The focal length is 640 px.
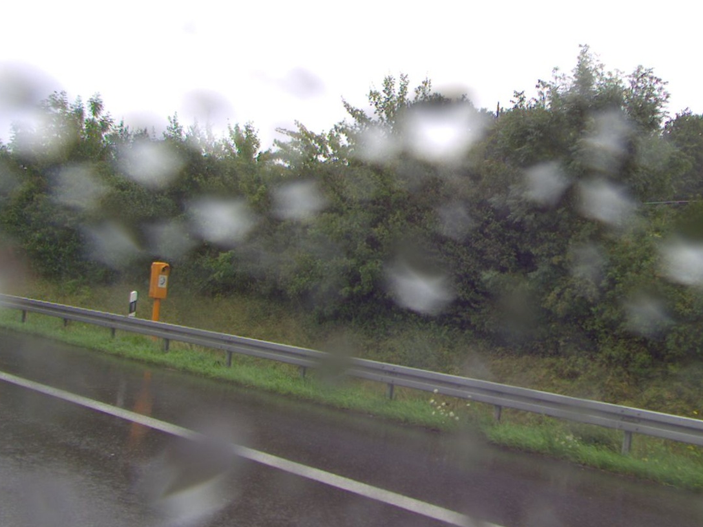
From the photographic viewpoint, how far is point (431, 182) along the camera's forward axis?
613 inches

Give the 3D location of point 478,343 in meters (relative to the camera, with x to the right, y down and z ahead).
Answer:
(2.83, 1.71, 13.94)

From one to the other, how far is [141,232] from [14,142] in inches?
349

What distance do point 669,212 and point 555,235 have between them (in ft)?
7.71

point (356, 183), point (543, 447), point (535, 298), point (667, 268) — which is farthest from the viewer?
point (356, 183)

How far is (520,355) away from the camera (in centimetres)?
1327

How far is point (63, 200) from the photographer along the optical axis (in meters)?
24.6

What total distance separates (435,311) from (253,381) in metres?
4.88

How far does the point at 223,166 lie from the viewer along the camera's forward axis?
2168 cm

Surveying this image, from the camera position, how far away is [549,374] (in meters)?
12.2

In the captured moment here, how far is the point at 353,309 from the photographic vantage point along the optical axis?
1630 centimetres

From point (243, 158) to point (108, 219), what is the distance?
5.86 metres

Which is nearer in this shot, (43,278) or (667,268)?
(667,268)

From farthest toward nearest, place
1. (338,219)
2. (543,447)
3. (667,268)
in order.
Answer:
(338,219), (667,268), (543,447)

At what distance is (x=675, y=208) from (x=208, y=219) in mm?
13525

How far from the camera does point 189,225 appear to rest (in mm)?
20759

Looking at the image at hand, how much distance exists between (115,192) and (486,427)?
633 inches

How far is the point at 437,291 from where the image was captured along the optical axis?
15.6 meters

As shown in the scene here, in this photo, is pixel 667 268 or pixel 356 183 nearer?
pixel 667 268

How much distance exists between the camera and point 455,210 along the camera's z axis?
49.1 ft

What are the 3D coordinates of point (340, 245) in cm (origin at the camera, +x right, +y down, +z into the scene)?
(-23, -42, 1562)

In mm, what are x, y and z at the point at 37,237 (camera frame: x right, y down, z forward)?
(-11147, -802, 25183)

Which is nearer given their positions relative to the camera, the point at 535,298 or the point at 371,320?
the point at 535,298
